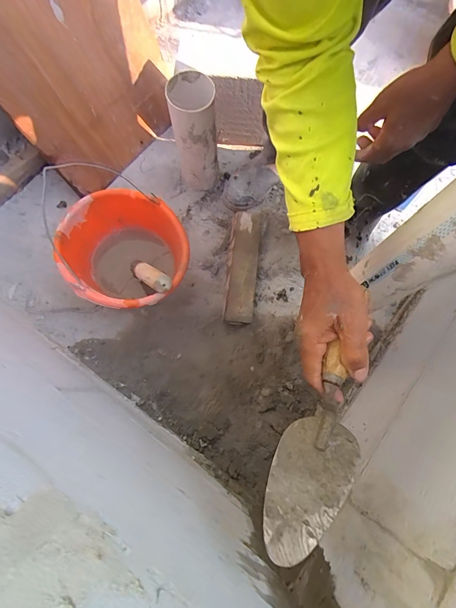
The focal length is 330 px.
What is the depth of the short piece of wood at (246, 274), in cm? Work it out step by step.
Opposite edges: (249, 211), (235, 324)
Physical size ≈ 25.8 cm
Apparent size = √((249 − 235)² + (324 − 211)²) = 114 px
Depth = focal length × physical size ÷ apparent size = 330 × 25.8 ÷ 114 = 74.7 cm
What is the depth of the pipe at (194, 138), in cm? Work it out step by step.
Opposite edges: (189, 69), (194, 190)
Physical size ≈ 25.5 cm
Apparent size = √((194 − 189)² + (190 − 69)²) = 121 px
Depth = focal length × physical size ÷ apparent size = 330 × 25.5 ÷ 121 = 69.5 cm
